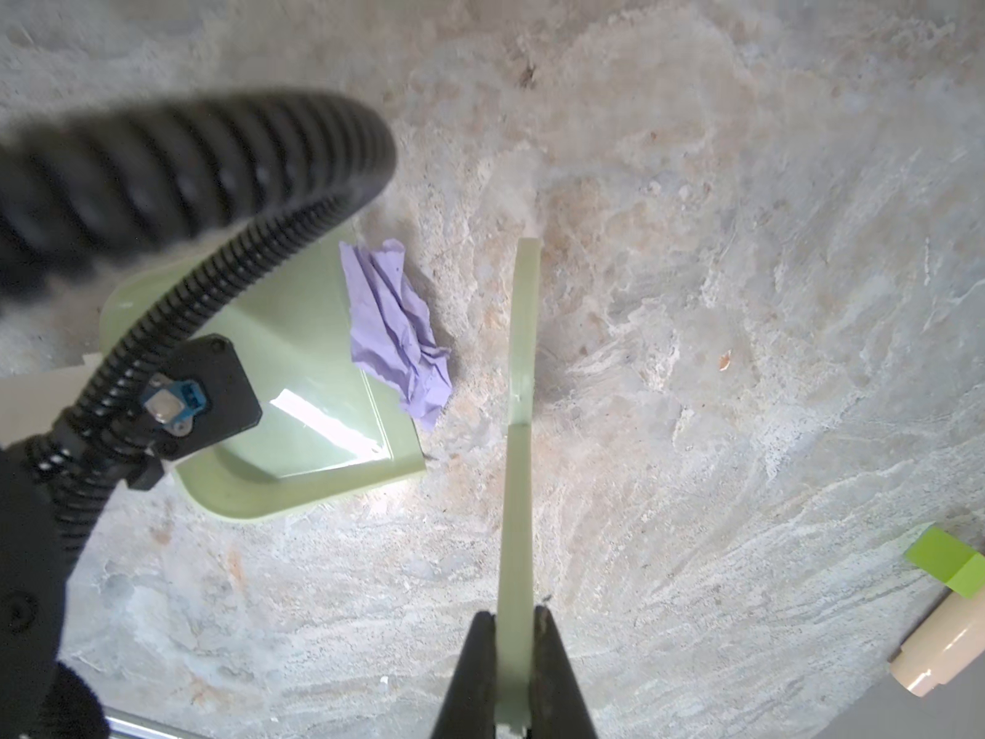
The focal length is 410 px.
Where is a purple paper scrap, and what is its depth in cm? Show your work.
Pixel: (395, 321)
Edge pixels: (350, 350), (429, 318)
Size in pixels = √((429 - 350)² + (350 - 318)²) = 85 px
Actual size ≈ 4.4 cm
Depth = focal length · actual size / size in pixels = 410 · 4.4 / 85 = 21.2 cm
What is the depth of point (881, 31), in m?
0.199
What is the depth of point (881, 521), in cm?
30.6
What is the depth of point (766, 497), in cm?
28.5
